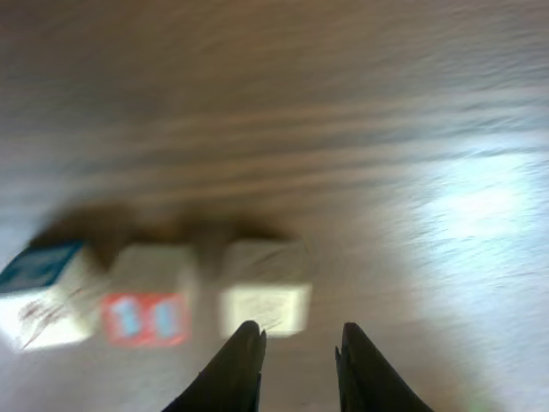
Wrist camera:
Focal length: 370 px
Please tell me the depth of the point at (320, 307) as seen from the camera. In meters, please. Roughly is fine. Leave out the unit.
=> 0.20
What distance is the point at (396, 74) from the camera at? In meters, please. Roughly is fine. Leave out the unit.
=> 0.13
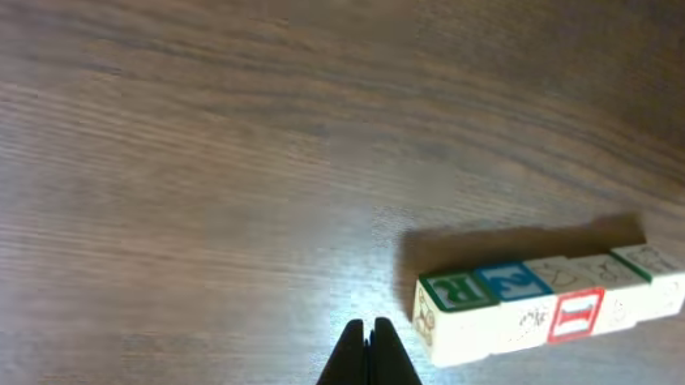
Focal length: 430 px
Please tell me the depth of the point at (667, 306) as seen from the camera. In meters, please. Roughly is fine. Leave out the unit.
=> 0.21
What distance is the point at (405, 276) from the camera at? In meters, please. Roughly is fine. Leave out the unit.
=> 0.20
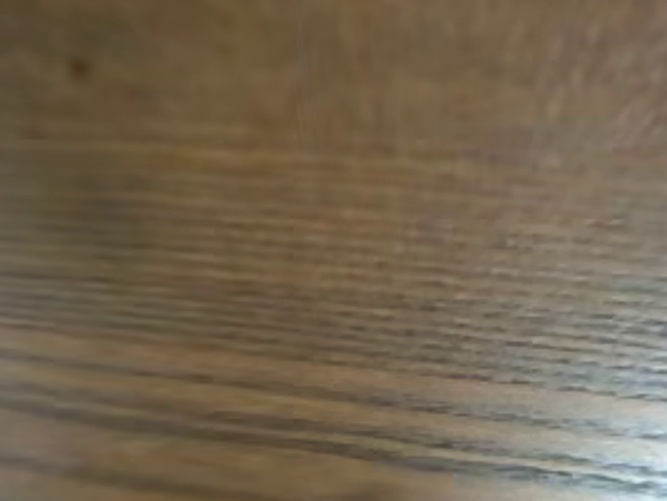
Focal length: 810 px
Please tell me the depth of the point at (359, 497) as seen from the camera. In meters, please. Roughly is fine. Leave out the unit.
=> 0.15
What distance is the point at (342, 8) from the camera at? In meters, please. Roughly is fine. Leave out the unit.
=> 0.13
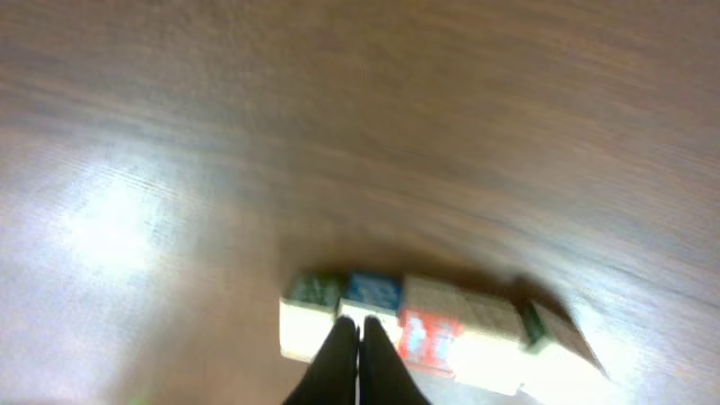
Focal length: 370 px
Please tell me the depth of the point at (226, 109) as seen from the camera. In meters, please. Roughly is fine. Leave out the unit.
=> 0.20
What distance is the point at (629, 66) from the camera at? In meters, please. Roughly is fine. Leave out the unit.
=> 0.16
